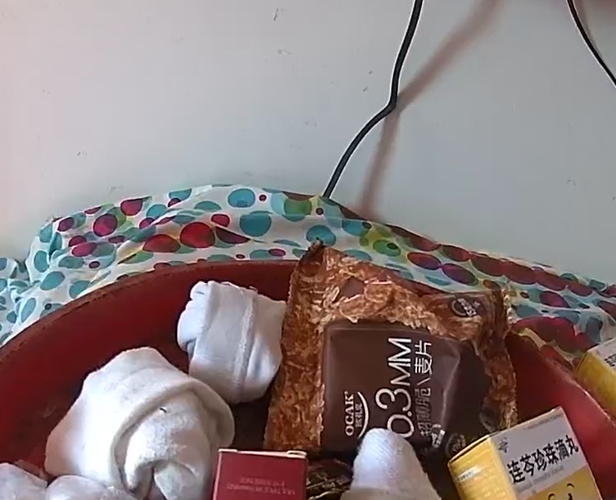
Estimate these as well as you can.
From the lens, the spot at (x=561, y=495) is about 160 mm away.
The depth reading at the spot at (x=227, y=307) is 229 mm.
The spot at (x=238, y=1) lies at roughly 413 mm from the camera.
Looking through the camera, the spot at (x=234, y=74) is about 443 mm away.
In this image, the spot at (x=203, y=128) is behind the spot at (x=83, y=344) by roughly 244 mm.
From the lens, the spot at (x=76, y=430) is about 166 mm away.
